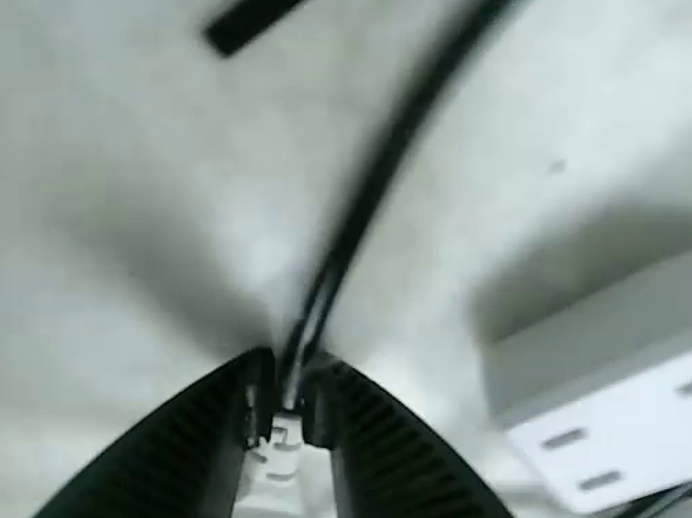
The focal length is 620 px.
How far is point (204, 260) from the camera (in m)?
0.11
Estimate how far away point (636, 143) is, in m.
0.09
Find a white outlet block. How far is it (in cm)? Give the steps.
Location: (634, 403)
Opposite edges: (605, 287), (672, 485)
Size in pixels = √((672 − 605)² + (485 − 287)²) = 209 px
Real size ≈ 3.6 cm
Distance = focal length × real size / size in pixels = 620 × 3.6 / 209 = 10.7 cm
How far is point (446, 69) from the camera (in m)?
0.09
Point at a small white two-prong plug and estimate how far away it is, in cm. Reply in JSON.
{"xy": [273, 458], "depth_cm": 12.9}
